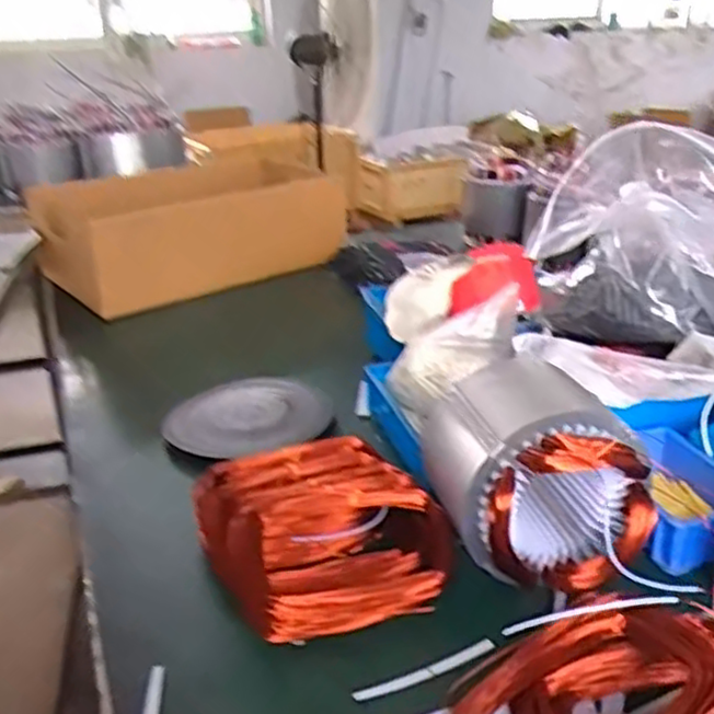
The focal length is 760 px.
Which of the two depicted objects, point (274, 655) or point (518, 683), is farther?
point (274, 655)

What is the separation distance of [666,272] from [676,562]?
307 millimetres

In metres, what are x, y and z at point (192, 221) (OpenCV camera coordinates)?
(-0.269, -0.220, 1.241)

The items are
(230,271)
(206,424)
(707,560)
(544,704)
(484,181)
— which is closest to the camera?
(544,704)

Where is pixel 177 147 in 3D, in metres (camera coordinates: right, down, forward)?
(-0.483, -0.566, 2.056)

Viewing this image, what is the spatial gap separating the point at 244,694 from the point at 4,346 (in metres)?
1.876

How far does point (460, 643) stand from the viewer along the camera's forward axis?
0.569 m

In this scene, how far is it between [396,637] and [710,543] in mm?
261

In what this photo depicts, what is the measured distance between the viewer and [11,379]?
231.3cm

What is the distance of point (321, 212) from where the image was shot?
139.1cm

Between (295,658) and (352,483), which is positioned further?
(352,483)

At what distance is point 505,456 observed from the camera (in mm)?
559

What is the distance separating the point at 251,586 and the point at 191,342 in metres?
0.859

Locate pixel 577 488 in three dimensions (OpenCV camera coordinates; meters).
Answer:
(0.175, 0.104, 0.602)

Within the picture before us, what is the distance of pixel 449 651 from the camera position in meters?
0.566

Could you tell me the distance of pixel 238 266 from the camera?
136.0 centimetres

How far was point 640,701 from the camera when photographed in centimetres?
52.4

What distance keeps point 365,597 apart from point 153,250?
0.783m

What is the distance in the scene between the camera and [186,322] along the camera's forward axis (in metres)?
1.367

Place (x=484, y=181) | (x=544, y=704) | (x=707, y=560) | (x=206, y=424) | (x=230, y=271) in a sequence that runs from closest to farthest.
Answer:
(x=544, y=704) < (x=707, y=560) < (x=206, y=424) < (x=230, y=271) < (x=484, y=181)

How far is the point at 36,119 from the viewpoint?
195.5 centimetres

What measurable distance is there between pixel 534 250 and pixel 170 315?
2.504 ft

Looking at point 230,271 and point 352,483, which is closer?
point 352,483
